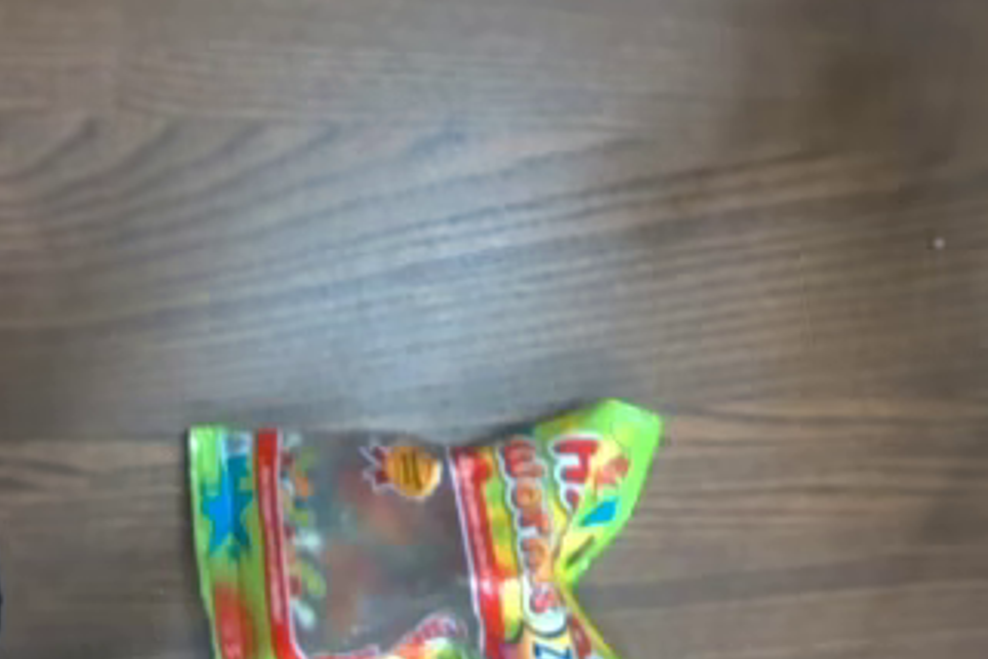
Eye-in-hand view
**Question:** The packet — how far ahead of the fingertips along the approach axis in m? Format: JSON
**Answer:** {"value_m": 0.196}

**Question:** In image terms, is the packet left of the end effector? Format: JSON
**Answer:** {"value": true}

